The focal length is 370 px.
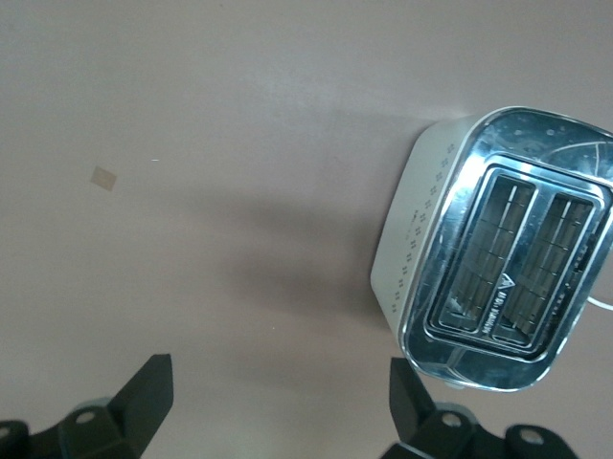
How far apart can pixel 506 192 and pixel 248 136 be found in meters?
0.302

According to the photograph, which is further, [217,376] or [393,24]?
[217,376]

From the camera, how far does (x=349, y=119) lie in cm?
46.5

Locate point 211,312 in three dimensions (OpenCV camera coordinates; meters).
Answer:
(-0.137, 0.114, 0.520)

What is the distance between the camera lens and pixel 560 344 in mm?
334

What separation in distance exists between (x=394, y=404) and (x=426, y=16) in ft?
1.492

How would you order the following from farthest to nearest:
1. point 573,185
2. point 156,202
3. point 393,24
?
1. point 156,202
2. point 393,24
3. point 573,185

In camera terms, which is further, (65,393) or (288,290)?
(65,393)

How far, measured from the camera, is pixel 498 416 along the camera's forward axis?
21.99 inches

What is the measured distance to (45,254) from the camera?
1.641ft

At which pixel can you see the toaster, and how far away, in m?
[497,277], 0.320 m

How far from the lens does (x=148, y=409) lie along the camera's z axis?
12.8 cm

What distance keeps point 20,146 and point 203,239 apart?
25.8 centimetres

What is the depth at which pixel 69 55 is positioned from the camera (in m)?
0.447

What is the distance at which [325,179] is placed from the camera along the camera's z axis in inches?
18.91

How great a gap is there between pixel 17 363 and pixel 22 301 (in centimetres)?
10.0

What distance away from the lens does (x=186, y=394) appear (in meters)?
0.548

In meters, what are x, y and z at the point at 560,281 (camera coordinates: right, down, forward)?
(0.223, 0.045, 0.325)
